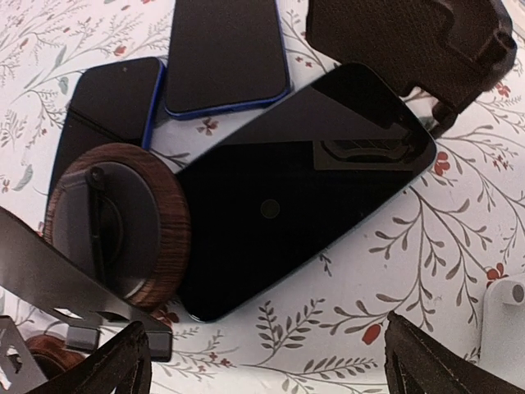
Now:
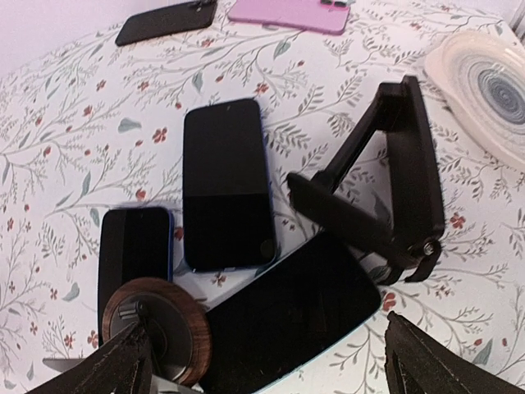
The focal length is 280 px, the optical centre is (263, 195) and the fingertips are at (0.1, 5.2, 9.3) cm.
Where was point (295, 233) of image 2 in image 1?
[313, 69]
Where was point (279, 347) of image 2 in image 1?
[295, 216]
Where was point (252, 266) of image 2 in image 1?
[254, 103]
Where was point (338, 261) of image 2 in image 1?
[373, 96]
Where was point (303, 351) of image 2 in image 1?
[330, 222]
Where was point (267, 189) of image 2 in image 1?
[277, 22]
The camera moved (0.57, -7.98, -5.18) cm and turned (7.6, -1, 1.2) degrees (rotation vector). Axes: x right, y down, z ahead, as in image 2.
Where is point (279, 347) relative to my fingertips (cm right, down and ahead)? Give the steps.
In image 1: (295, 216)
Lens distortion: too large to triangulate
Estimated depth ≈ 17.2 cm
Right of the camera ≈ 1.1 cm
Down from the camera ≈ 10.4 cm
Offset = (right, down, depth) - fingertips = (1.1, 10.4, 17.2) - (0.1, 5.2, 9.3) = (1.0, 5.2, 7.9) cm
Between the fingers? no
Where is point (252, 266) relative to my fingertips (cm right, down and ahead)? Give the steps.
In image 1: (254, 103)
Lens distortion: small
With the camera's turn undone = (254, 103) rotated by (-7.6, 1, -1.2) degrees = (258, 143)
Parallax in y = 143 - 266 = -123 px
Pixels from centre = 143 - 195 = -52 px
Depth = (focal length × move down - pixels from centre × move ahead) / parallax = (280 × (-7.98) - (-52) × (-5.18)) / (-123) = (-2234.4 - 269.36) / (-123) = -2503.76 / (-123) = 20.4 cm
Right of the camera ≈ -0.9 cm
Down from the camera ≈ 5.3 cm
Offset = (right, down, depth) - fingertips = (-0.9, 5.3, 20.4) - (0.1, 5.2, 9.3) = (-1.0, 0.1, 11.1) cm
Between the fingers? no
